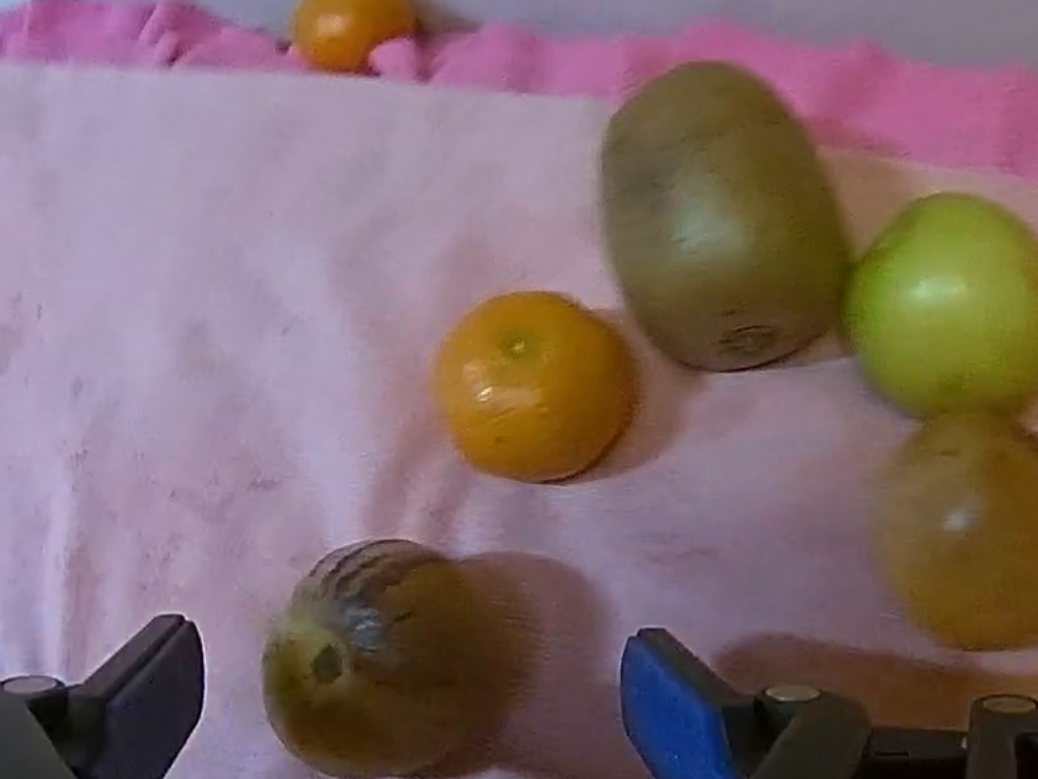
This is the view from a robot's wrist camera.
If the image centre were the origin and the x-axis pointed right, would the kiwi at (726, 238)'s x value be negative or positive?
positive
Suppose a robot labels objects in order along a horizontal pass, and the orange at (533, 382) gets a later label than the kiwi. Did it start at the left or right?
right
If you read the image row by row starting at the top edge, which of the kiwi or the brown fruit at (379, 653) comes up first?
the kiwi
